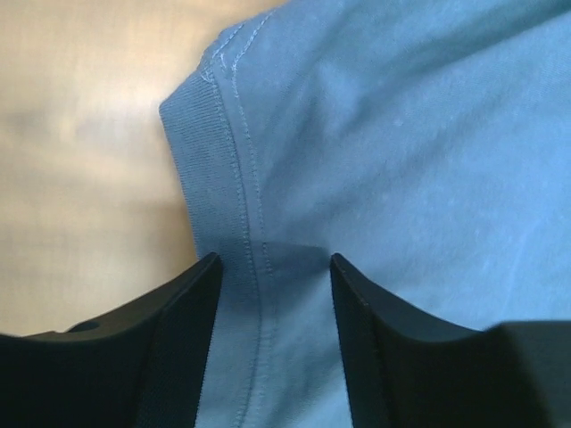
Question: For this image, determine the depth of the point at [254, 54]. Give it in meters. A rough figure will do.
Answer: 0.14 m

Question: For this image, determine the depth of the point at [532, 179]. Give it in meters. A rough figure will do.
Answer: 0.18 m

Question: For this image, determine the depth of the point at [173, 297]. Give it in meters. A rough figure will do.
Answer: 0.10 m

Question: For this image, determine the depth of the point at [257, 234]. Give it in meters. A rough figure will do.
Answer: 0.15 m

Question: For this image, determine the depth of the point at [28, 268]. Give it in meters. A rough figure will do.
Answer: 0.14 m

